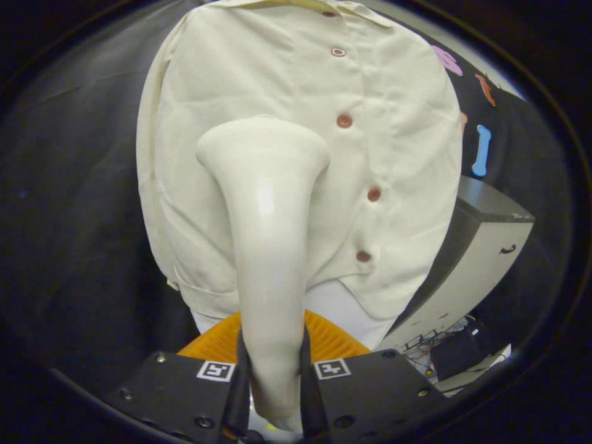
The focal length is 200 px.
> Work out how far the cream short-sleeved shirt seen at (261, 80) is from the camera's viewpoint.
~13.8 cm
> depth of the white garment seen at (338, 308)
~24.7 cm
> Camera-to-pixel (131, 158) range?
~25.0 cm
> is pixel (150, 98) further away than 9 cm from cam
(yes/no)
yes
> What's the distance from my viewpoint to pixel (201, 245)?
~19.6 cm
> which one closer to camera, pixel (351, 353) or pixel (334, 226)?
pixel (351, 353)
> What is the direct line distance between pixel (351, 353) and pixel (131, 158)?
~41.6 cm
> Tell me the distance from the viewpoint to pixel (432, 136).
~17.0 cm
